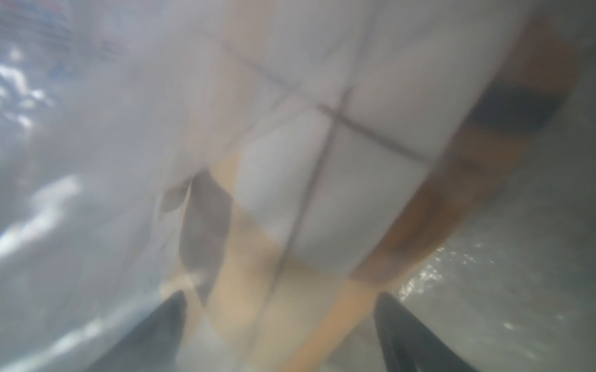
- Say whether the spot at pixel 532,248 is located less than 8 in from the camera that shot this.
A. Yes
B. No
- A
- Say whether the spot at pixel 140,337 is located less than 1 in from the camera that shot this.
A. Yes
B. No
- B
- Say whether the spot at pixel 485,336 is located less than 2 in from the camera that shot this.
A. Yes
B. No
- B
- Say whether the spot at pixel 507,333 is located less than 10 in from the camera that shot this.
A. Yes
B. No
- A
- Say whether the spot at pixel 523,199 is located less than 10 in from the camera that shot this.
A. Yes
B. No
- A
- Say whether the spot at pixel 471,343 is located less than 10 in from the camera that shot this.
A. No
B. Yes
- B
